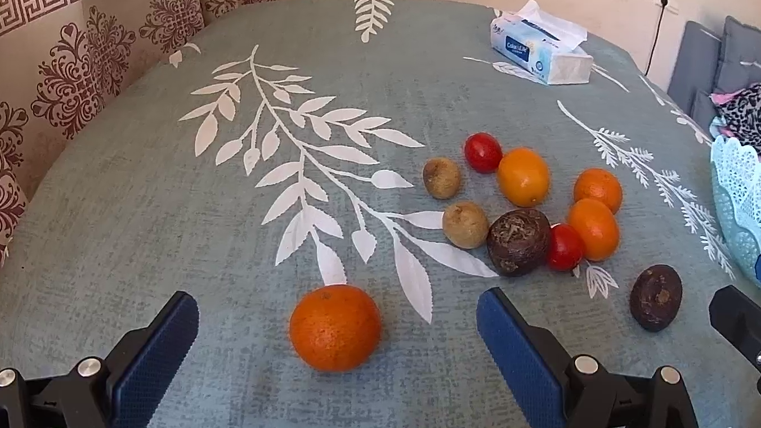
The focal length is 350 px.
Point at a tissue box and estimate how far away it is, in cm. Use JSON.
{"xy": [520, 39], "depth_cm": 35.9}
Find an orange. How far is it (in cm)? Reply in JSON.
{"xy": [335, 324], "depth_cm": 12.5}
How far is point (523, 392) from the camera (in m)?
0.070
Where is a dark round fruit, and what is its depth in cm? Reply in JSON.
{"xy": [520, 235], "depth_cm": 16.7}
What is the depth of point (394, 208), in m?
0.213
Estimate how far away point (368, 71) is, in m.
0.350
